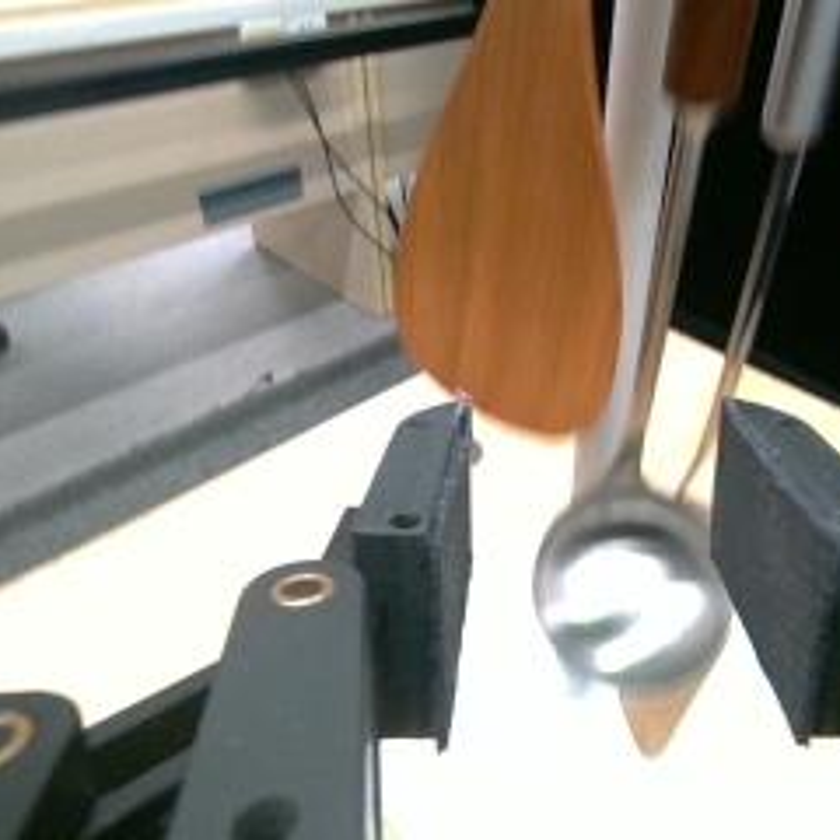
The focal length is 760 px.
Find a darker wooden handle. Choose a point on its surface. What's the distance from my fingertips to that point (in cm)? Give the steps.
Where the fingertips would meet: pixel (580, 470), depth ~ 11.4 cm
Darker wooden handle: pixel (712, 78), depth ~ 16.6 cm
Forward = object depth - fingertip depth = 16.6 - 11.4 = 5.2 cm
Right of the fingertips ~ 3.4 cm
Down from the fingertips ~ -8.3 cm
Straight-line distance = sqrt(forward**2 + right**2 + down**2) = sqrt(5.2**2 + 3.4**2 + (-8.3)**2) = 10.4 cm
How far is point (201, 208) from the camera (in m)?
1.37
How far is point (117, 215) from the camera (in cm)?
127.7
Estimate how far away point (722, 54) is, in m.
0.16
